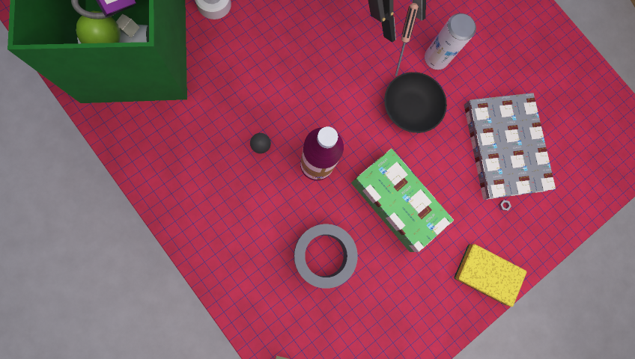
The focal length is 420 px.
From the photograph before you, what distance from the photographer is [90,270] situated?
1489 millimetres

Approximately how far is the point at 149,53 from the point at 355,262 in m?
0.48

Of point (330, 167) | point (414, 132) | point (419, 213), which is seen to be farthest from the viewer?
point (414, 132)

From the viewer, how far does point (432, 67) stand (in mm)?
876

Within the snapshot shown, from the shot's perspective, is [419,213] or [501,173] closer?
[419,213]

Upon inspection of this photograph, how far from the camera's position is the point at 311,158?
679 millimetres

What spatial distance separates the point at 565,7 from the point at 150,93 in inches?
71.93

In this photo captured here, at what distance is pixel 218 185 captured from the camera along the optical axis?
807 mm

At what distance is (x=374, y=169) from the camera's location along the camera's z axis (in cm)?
77.5

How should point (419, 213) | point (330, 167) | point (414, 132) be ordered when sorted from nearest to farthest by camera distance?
point (330, 167) < point (419, 213) < point (414, 132)

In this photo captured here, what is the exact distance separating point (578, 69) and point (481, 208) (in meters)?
0.38

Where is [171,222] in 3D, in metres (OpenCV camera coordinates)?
(-0.273, 0.080, 0.788)

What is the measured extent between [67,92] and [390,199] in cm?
61.0

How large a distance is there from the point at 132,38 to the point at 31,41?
16.5 cm

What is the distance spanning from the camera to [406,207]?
0.77 metres

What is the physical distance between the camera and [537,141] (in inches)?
33.30

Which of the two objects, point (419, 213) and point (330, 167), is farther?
point (419, 213)

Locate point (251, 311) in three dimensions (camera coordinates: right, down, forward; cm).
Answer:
(-12.1, 24.2, 77.3)

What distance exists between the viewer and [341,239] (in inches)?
29.95

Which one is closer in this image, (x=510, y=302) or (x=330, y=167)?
(x=330, y=167)

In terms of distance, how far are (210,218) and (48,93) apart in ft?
3.92

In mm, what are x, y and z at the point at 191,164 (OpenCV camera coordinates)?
(-241, -28, 809)

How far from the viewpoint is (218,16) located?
85.2cm
